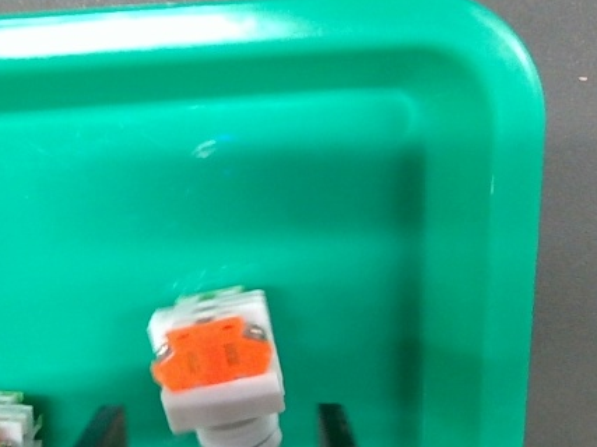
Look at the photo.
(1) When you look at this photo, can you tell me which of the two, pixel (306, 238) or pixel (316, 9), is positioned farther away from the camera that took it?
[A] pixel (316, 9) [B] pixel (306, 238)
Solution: B
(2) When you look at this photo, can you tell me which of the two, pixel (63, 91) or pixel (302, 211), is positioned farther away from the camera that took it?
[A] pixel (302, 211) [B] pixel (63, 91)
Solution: A
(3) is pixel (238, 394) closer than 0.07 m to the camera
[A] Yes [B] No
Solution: B
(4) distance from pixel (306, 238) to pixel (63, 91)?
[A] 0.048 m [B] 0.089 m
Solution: B
